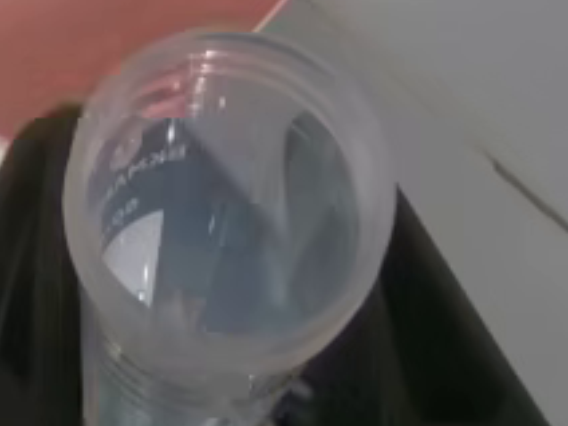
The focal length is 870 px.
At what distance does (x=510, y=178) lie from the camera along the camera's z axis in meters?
0.433

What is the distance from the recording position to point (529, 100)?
388 mm

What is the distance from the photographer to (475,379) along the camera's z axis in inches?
3.52

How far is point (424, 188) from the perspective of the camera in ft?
1.619

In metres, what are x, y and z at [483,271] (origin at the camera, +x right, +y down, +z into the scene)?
(0.104, 0.031, 0.499)

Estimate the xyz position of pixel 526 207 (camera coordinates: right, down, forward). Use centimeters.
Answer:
(11.0, -0.3, 43.5)

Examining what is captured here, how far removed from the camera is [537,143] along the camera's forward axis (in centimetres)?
40.2

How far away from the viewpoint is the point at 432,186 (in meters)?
0.485

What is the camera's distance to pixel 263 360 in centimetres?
9.2

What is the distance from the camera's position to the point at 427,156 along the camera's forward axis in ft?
1.550

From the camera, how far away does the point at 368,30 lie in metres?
0.439

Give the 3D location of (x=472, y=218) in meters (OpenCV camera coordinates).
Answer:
(0.094, 0.002, 0.474)
